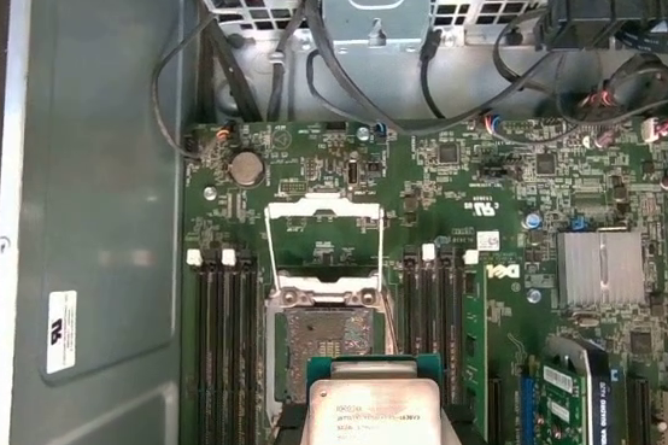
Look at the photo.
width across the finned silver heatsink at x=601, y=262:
4.7 centimeters
